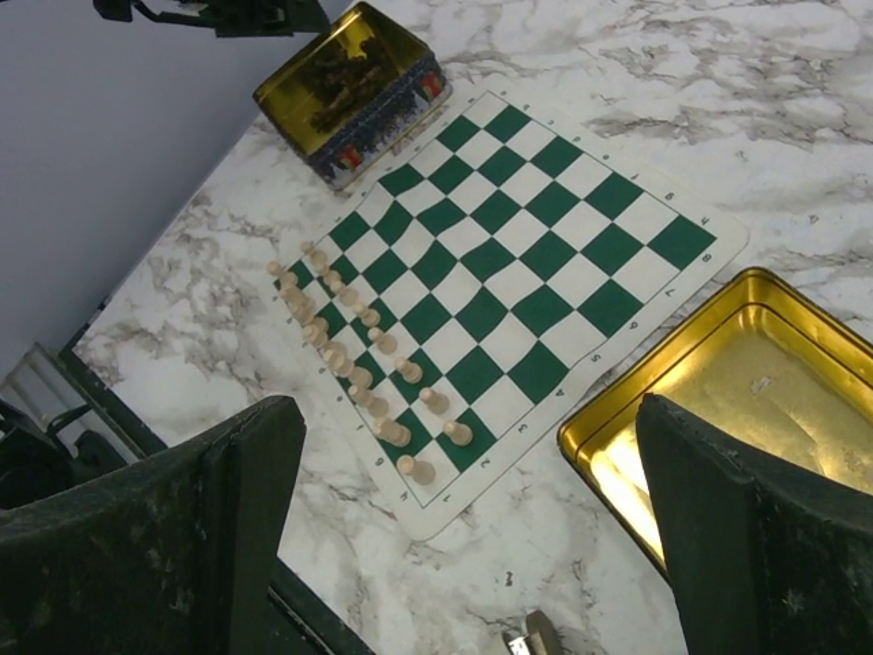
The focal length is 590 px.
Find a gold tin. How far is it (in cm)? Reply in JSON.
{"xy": [362, 85], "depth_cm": 66.8}
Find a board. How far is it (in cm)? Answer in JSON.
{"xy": [521, 249], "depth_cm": 50.0}
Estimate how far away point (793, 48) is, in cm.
49.1
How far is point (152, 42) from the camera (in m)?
0.672
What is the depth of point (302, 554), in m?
0.455
